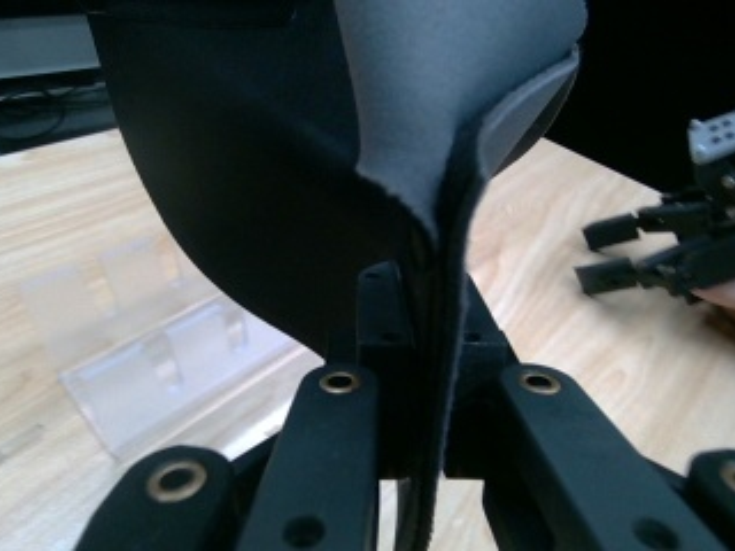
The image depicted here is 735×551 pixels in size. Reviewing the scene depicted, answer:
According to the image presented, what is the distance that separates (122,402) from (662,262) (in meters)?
0.335

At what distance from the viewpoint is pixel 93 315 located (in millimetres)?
262

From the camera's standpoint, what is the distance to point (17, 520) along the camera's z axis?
213mm

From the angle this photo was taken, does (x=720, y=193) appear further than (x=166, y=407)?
Yes

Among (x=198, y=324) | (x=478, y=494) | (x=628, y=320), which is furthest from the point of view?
(x=628, y=320)

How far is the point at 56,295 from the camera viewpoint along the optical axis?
23.9 centimetres

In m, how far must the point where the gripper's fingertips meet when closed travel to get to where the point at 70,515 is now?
0.203

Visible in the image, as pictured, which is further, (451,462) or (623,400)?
(623,400)

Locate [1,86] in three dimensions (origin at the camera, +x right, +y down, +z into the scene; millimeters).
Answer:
(-1226, -635, 1635)

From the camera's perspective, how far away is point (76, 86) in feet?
5.873

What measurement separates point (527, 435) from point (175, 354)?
0.659ft

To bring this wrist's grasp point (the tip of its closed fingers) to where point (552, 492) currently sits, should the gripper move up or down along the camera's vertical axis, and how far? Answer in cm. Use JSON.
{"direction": "down", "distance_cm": 1.8}

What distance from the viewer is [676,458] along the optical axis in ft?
0.939

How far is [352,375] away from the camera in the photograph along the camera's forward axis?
0.074 m

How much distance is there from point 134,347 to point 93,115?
1.832 meters

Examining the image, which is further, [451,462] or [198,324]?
[198,324]

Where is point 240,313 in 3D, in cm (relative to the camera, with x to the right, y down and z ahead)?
(-6.4, 1.9, 24.8)

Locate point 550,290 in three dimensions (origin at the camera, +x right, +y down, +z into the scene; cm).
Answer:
(14.1, 1.2, 38.4)

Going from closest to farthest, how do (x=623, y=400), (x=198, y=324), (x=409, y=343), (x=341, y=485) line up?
(x=341, y=485) < (x=409, y=343) < (x=198, y=324) < (x=623, y=400)

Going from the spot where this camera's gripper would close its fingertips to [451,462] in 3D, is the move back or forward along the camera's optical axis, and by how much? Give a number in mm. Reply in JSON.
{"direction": "back", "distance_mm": 31}

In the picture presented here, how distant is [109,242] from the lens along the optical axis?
0.352 meters

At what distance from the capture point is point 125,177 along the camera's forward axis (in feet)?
1.358

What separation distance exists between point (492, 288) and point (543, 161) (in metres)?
0.237

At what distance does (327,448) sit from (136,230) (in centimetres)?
35.4

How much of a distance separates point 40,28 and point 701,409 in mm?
1867

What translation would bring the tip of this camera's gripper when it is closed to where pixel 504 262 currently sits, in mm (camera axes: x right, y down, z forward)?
(102, -16, 288)

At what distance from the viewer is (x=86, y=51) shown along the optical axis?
1.618 meters
